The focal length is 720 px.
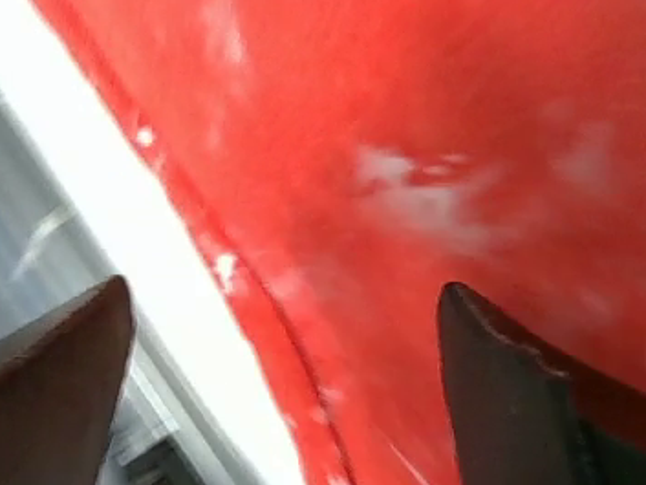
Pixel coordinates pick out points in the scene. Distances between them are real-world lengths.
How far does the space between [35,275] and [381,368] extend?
27.8 centimetres

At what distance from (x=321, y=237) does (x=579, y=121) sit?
77 mm

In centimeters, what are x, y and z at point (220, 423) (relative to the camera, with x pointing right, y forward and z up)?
(-4.7, 33.4, -8.4)

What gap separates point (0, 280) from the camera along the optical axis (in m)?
0.43

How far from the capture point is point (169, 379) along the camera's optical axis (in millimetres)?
348

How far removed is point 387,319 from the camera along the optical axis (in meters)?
0.18

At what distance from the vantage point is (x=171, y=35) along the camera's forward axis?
0.619 feet

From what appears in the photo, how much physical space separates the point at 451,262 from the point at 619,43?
0.06 meters

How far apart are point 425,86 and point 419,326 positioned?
58mm

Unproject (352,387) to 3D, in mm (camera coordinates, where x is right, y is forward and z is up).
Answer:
(8, 192, -38)

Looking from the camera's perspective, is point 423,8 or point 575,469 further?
point 423,8

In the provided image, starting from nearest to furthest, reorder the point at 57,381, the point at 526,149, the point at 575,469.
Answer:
the point at 575,469 < the point at 57,381 < the point at 526,149

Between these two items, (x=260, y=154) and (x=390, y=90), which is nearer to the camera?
(x=390, y=90)

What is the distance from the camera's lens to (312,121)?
0.17 meters

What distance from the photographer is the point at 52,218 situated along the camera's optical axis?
36.1 centimetres

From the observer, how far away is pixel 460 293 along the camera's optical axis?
14.1 centimetres

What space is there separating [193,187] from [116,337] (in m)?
0.07

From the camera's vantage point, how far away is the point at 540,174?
13.6cm

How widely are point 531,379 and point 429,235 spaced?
69 millimetres

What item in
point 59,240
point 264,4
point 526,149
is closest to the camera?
point 526,149

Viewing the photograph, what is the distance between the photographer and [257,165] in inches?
7.48

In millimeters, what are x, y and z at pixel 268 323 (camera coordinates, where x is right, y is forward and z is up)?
(-16, 207, -23)

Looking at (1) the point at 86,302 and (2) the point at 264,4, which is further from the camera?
(2) the point at 264,4
